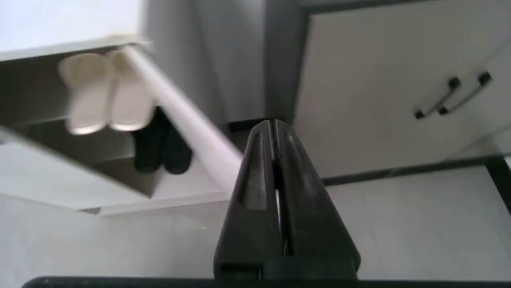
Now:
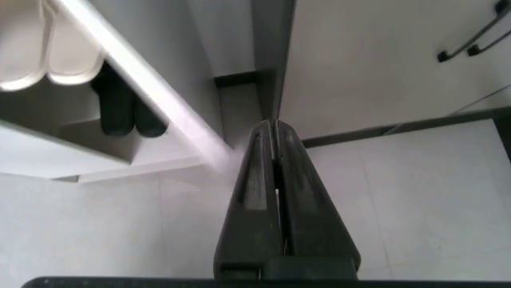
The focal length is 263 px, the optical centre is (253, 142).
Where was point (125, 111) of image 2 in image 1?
[156, 151]
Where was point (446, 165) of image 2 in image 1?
[444, 208]
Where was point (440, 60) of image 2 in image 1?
[417, 117]
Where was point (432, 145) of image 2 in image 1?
[429, 188]
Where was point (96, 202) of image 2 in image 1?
[113, 234]
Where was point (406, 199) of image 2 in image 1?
[408, 241]
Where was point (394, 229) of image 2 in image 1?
[398, 270]
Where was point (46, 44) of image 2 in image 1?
[109, 100]
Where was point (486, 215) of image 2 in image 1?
[489, 260]
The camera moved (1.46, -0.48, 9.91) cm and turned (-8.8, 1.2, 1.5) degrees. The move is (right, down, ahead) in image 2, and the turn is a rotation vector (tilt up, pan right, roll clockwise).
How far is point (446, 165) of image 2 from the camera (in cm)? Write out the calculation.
Match in image 1: (444, 208)
Lens distortion: small
With the camera's turn undone = (444, 208) rotated by (8.8, -1.2, -1.5) degrees = (432, 161)
Disparity in x = 432 - 446 = -14 px
Pixels from centre = 432 - 253 = 179 px
Depth = (focal length * move right - pixels from centre * move ahead) / disparity = (263 * 1.46 - 179 * 9.91) / (-14) = (383.98 - 1773.89) / (-14) = -1389.91 / (-14) = 99.3 cm
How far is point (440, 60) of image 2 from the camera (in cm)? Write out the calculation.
Match in image 1: (417, 117)
Lens distortion: small
With the camera's turn undone = (417, 117) rotated by (8.8, -1.2, -1.5) degrees = (413, 72)
Disparity in x = 413 - 440 = -27 px
Pixels from centre = 413 - 253 = 160 px
Depth = (focal length * move right - pixels from centre * move ahead) / disparity = (263 * 1.46 - 160 * 9.91) / (-27) = (383.98 - 1585.6) / (-27) = -1201.62 / (-27) = 44.5 cm
